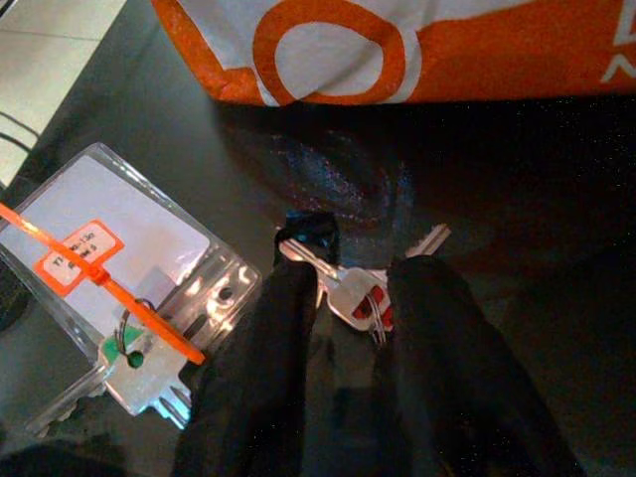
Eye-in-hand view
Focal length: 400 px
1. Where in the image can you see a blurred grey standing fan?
I don't see any blurred grey standing fan in this image.
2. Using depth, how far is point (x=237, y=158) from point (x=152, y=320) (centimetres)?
8.2 cm
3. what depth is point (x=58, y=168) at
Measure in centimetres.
18.6 cm
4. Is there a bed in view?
Nope
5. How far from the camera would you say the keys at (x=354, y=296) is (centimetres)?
14.2 cm
